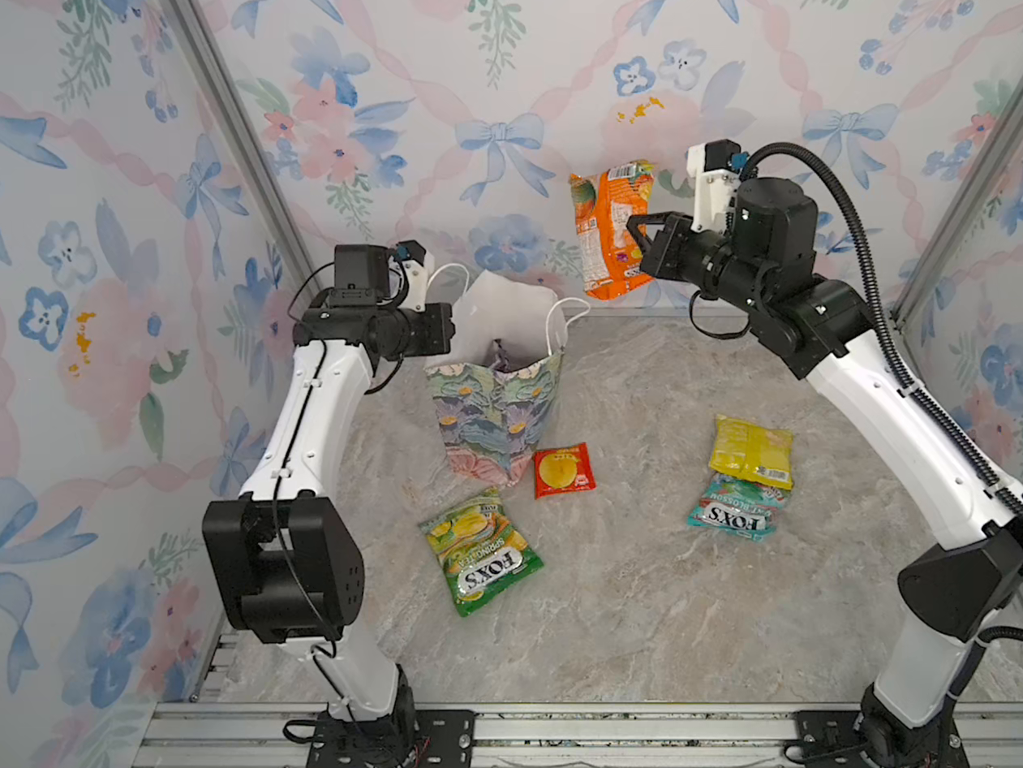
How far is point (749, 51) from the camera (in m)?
0.887
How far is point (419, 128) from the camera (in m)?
0.973
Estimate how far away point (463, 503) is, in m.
0.947
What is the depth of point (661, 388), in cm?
111.6
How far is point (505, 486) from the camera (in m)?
0.980
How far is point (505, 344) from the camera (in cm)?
103.7
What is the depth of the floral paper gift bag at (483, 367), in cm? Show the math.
Real size ≈ 30.6 cm
Opposite edges: (449, 459), (517, 275)
Size in pixels = √((517 - 449)² + (459 - 275)²) = 196 px
Focal length ≈ 610 px
Distance from the camera = focal length × real size / size in pixels = 610 × 30.6 / 196 = 95.2 cm
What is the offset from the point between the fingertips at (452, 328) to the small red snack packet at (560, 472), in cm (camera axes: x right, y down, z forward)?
15.3, 22.5, 11.6
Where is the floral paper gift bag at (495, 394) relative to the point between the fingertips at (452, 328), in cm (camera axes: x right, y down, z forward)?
6.8, 9.3, -4.5
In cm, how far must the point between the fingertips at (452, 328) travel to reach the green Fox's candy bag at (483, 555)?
33.3
